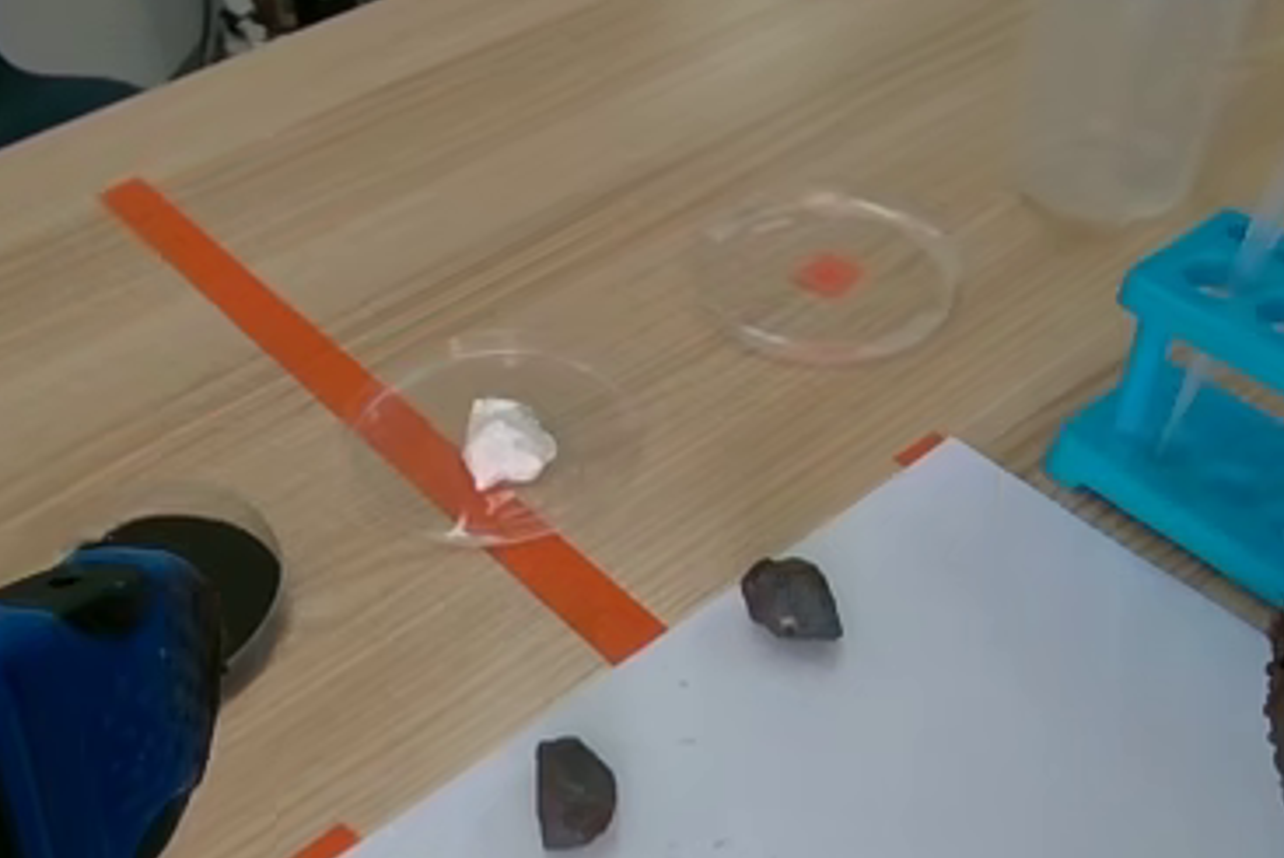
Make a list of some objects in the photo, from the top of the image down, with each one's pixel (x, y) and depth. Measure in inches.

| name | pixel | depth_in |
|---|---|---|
| clear petri dish | [813, 278] | 19.2 |
| clear petri dish | [596, 429] | 17.3 |
| white powder chunk | [505, 443] | 16.3 |
| clear petri dish | [250, 583] | 15.5 |
| dark gray rock | [788, 597] | 14.4 |
| dark gray rock | [575, 789] | 12.8 |

